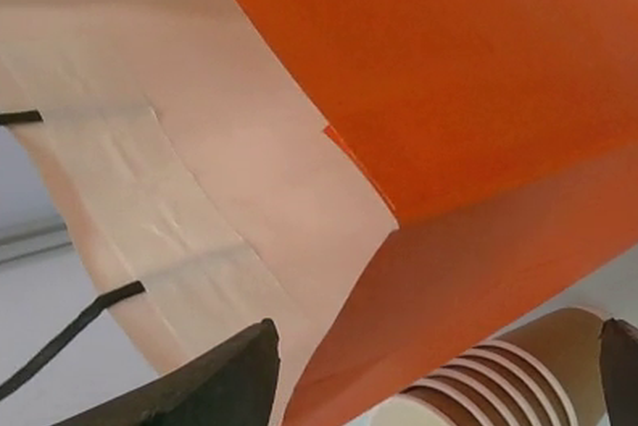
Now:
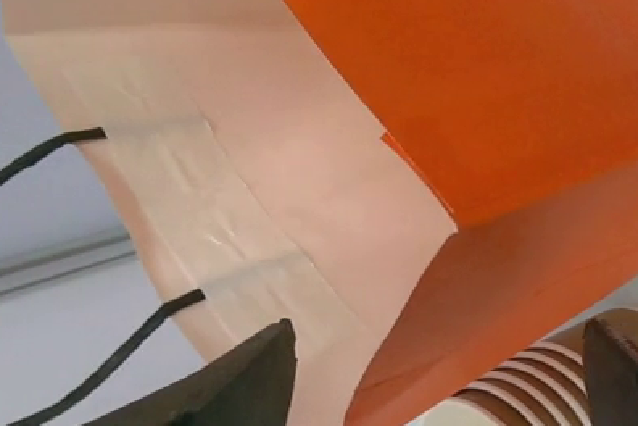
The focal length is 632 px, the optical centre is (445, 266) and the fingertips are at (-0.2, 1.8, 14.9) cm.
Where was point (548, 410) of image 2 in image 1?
[497, 408]
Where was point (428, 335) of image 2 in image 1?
[372, 332]
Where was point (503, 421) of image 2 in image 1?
[451, 419]
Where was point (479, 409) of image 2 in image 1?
[427, 406]
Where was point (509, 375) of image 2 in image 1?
[458, 372]
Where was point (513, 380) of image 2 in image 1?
[461, 377]
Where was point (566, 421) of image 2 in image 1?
[514, 419]
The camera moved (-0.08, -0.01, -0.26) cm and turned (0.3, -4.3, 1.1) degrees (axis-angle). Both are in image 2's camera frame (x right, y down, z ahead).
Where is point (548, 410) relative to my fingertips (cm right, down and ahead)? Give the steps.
In image 1: (497, 408)
Lens distortion: small
Corrected for the turn = (497, 408) rotated by (-0.3, 4.3, -1.1) degrees = (548, 411)
Disparity in y = 411 - 410 = 1 px, too small to triangulate
Estimated depth ≈ 30.3 cm
Right of the camera = (x - centre x) × depth / focal length = (548 - 445) × 30.3 / 632 = 4.9 cm
Down from the camera = (y - centre y) × depth / focal length = (410 - 266) × 30.3 / 632 = 6.9 cm
From the fingertips = (right, down, depth) - fingertips = (4.9, 6.9, 30.3) - (-0.2, 1.8, 14.9) = (5.1, 5.1, 15.4) cm
Is that point where the fingertips would close? no
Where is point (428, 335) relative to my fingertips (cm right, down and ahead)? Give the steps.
In image 1: (372, 332)
Lens distortion: small
Corrected for the turn = (372, 332) rotated by (-0.3, 4.3, -1.1) degrees = (421, 336)
Disparity in x = 421 - 428 = -7 px, too small to triangulate
Estimated depth ≈ 14.8 cm
Right of the camera = (x - centre x) × depth / focal length = (428 - 445) × 14.8 / 632 = -0.4 cm
Down from the camera = (y - centre y) × depth / focal length = (335 - 266) × 14.8 / 632 = 1.6 cm
From the fingertips = (right, down, depth) - fingertips = (-0.4, 1.6, 14.8) - (-0.2, 1.8, 14.9) = (-0.2, -0.2, -0.1) cm
Is that point where the fingertips would close? yes
